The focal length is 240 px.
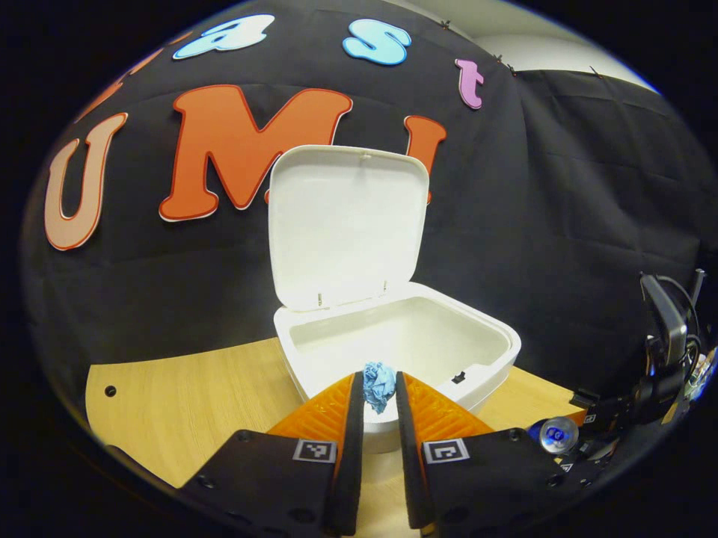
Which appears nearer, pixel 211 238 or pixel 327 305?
pixel 327 305

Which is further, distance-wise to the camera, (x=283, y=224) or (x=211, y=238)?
(x=211, y=238)

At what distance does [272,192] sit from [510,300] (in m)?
0.786

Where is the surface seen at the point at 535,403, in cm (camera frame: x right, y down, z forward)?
(37.4, 33.1, 33.1)

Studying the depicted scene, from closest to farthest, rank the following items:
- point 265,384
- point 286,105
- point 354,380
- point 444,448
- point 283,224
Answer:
point 444,448 → point 354,380 → point 283,224 → point 286,105 → point 265,384

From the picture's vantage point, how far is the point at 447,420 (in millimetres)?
83

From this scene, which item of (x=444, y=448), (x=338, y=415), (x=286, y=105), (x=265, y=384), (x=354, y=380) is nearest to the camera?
(x=444, y=448)

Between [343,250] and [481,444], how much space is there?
25.1cm

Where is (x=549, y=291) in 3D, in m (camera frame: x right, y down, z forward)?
(0.622, 0.078, 0.603)

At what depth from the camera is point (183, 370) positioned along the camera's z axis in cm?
42.7

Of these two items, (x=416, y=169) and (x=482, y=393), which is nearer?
(x=482, y=393)

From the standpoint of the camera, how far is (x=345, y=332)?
299 millimetres

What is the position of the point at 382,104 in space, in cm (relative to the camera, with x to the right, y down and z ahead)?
(4.6, -44.0, 43.8)

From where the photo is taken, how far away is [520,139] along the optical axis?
1.858 feet

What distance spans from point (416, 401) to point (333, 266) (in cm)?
20.3

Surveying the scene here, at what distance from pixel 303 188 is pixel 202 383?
0.544 meters

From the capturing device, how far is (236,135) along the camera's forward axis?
333 mm

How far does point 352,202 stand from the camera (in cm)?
25.8

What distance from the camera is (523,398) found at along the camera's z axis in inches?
14.05

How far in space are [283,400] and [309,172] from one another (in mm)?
534

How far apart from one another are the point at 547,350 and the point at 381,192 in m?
0.843

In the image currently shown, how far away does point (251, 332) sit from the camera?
533mm

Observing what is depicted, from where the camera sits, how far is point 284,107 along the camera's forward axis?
1.148 feet
